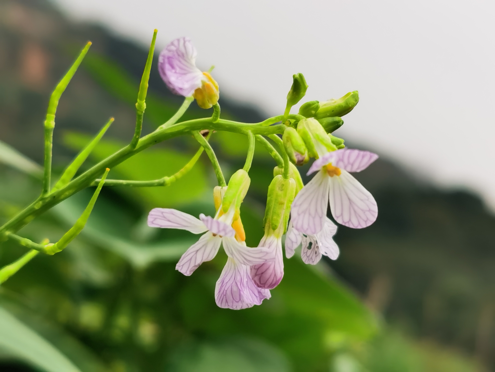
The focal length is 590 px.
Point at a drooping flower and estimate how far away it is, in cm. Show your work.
Position in the image: (209, 246)
Endpoints: (169, 208), (262, 300)
Apparent span = √((262 − 169)² + (300 − 208)²) = 131 px
Real span ≈ 2.3 cm
Distance = focal length × real span ÷ apparent span = 590 × 2.3 ÷ 131 = 10.4 cm
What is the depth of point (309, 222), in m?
0.098
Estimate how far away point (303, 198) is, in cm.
9.9
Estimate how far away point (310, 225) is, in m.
0.098
